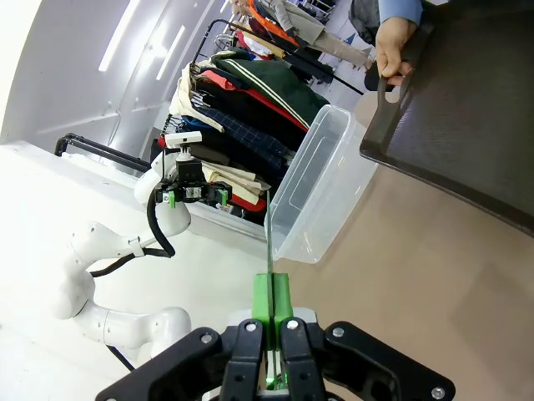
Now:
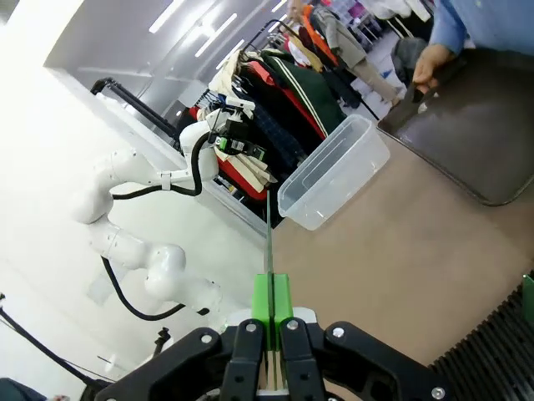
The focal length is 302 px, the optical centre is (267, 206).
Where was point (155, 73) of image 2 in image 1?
[121, 109]
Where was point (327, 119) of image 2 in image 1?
[302, 107]
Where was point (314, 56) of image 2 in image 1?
[270, 44]
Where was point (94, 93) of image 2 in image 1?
[59, 155]
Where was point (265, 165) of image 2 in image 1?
[253, 175]
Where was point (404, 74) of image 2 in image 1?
[369, 35]
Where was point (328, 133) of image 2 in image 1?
[307, 122]
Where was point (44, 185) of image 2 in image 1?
[40, 261]
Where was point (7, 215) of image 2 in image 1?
[16, 299]
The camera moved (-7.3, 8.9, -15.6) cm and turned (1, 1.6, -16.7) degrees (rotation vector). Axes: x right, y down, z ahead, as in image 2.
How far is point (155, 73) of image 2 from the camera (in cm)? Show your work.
Same point in image 1: (121, 109)
Lens distortion: too large to triangulate
Depth by eye ≈ 389.3 cm
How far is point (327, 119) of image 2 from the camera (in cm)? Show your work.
Same point in image 1: (302, 107)
Lens distortion: small
Corrected for the turn = (302, 107) rotated by (-1, -1.6, 16.7) degrees = (319, 126)
Disparity in x = 319 − 327 = -8 px, too small to triangulate
Depth by eye ≈ 177.4 cm
